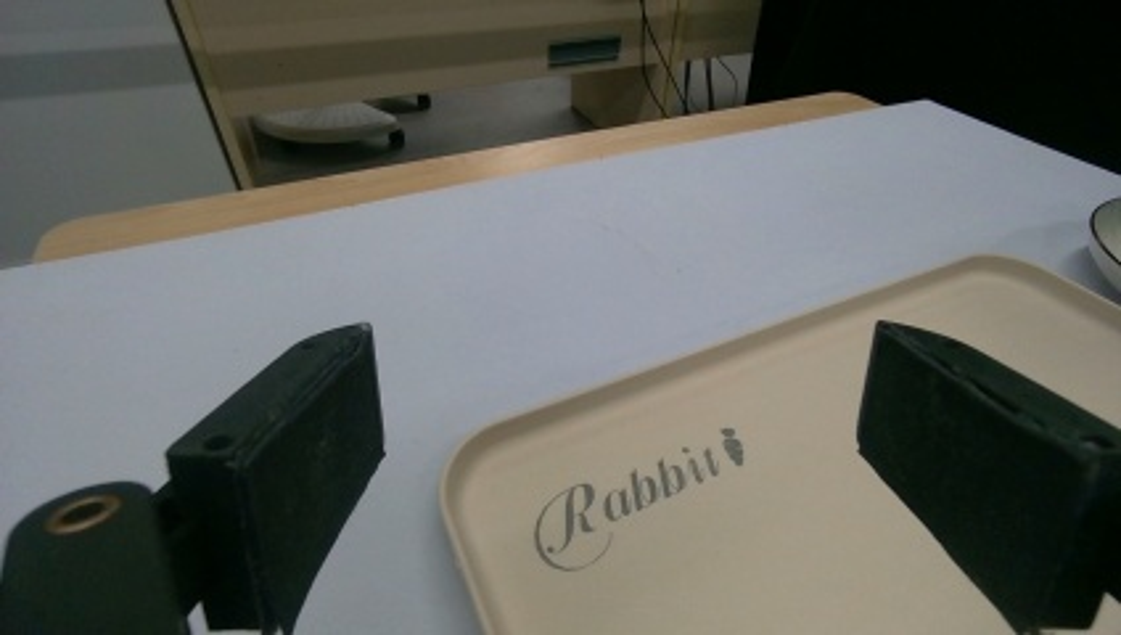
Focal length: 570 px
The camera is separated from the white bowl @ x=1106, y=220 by 354 mm.
